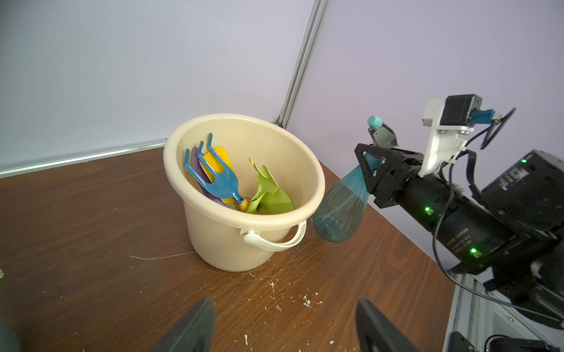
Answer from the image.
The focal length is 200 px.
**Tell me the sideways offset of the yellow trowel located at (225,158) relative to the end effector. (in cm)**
left 9.7

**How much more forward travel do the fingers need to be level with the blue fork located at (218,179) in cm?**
22.5

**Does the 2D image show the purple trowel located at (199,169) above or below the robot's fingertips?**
Above

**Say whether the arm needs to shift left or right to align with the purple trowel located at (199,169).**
left

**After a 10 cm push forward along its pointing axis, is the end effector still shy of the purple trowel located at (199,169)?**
Yes

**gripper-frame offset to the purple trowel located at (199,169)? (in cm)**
left 12.6; down 2.4; forward 22.1

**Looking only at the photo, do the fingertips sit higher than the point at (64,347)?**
Yes

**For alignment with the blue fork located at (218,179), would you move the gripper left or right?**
left

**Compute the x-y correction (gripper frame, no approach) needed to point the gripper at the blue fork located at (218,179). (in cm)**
left 10.1; down 4.2

